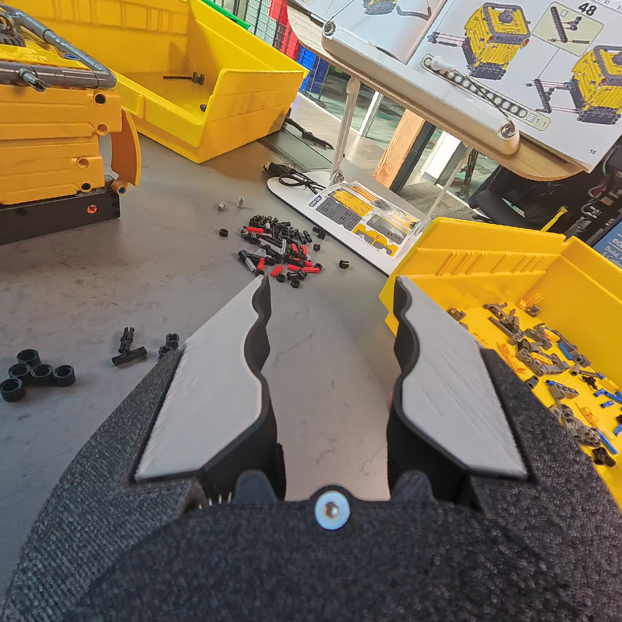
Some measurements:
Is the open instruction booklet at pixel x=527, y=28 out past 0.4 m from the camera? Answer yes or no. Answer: no
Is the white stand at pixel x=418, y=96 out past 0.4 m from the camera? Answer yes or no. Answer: no
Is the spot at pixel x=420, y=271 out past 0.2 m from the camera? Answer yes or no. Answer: yes
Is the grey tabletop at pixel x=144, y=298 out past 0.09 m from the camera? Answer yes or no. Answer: yes
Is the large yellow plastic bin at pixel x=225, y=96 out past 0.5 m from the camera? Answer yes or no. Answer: no
